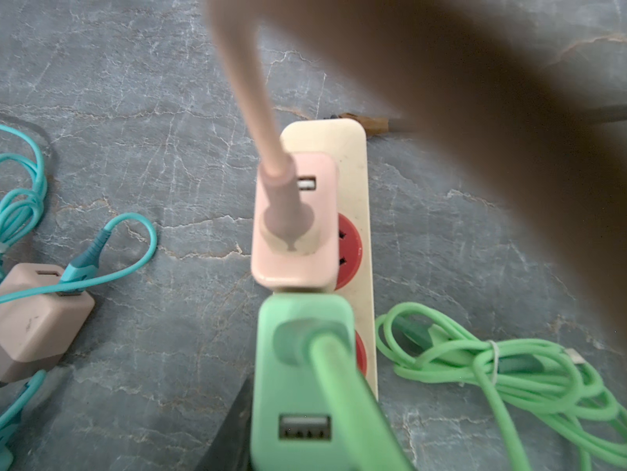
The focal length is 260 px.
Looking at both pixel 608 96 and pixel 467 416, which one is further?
pixel 608 96

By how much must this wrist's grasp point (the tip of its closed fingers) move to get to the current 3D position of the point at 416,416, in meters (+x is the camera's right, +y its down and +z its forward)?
(0.055, 0.035, 0.040)

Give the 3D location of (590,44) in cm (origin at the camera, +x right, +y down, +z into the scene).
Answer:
(17.1, -11.0, 17.0)

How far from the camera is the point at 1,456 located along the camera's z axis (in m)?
0.140

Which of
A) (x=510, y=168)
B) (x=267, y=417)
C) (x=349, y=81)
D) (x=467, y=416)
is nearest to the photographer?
(x=267, y=417)

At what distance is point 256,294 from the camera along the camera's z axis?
0.153m

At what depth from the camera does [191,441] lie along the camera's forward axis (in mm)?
140

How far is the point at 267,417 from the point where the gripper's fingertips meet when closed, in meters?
0.034

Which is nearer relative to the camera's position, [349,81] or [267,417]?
[267,417]

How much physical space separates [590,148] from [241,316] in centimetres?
21.9

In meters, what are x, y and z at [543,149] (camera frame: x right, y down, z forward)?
(0.133, -0.047, 0.158)

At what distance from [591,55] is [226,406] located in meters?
0.291

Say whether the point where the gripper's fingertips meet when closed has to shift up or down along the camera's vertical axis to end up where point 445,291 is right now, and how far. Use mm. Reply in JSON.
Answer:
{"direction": "up", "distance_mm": 22}

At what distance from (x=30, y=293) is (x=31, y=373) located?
4.4cm

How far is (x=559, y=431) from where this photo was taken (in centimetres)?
12.3

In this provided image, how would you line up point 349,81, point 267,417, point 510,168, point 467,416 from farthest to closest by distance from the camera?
1. point 349,81
2. point 510,168
3. point 467,416
4. point 267,417

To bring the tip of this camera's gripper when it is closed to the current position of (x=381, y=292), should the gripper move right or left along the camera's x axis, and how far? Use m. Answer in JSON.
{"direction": "right", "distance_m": 0.041}

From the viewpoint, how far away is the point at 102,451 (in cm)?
14.3

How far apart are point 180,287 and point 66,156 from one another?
13.1 centimetres

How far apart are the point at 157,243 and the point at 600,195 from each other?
25.9 centimetres

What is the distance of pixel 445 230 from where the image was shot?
0.153 meters

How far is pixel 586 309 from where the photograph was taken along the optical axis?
140 mm

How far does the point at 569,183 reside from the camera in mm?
153

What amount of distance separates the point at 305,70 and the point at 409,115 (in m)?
0.076

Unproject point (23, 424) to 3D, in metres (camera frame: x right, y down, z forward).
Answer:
(-0.171, 0.104, 0.149)

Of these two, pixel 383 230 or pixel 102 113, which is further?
pixel 102 113

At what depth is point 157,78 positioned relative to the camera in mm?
191
